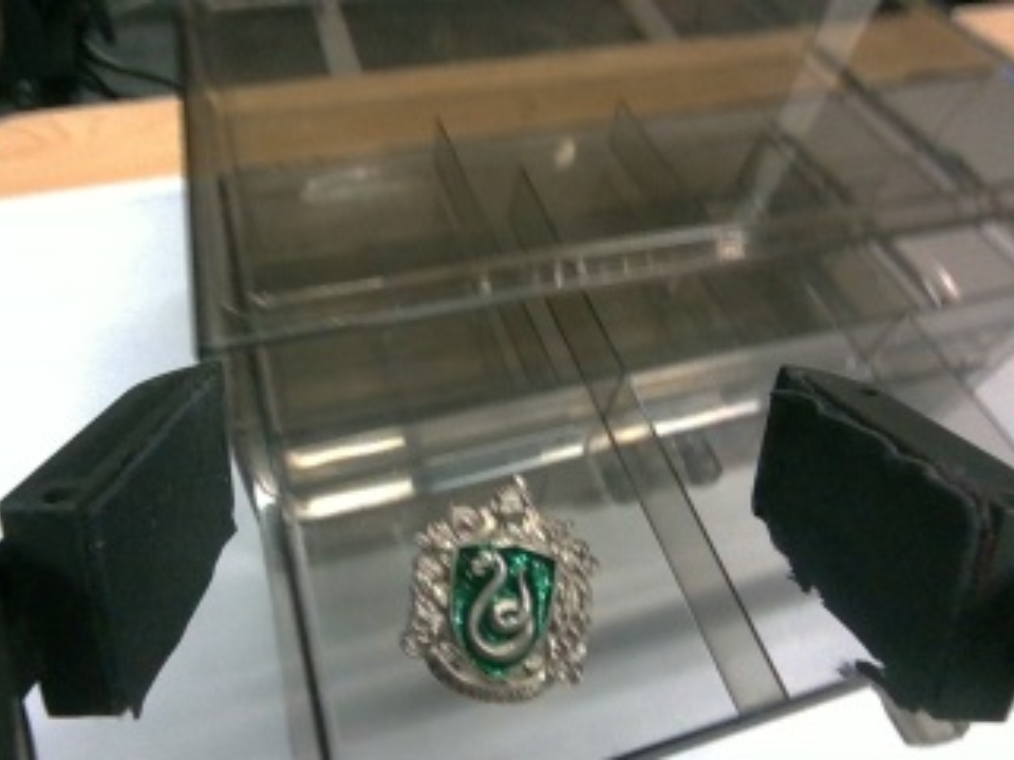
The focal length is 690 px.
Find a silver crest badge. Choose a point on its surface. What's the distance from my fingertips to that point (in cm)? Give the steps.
Where the fingertips would meet: pixel (489, 426), depth ≈ 11.4 cm
Silver crest badge: pixel (502, 568), depth ≈ 11.2 cm
Ahead = object depth − fingertip depth = 11.2 − 11.4 = -0.2 cm
Right of the fingertips ≈ 0.2 cm
Down from the fingertips ≈ 2.3 cm
Distance = √(ahead² + right² + down²) = √((-0.2)² + 0.2² + 2.3²) = 2.3 cm
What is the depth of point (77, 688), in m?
0.068
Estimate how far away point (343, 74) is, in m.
0.218
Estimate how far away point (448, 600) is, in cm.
11.5
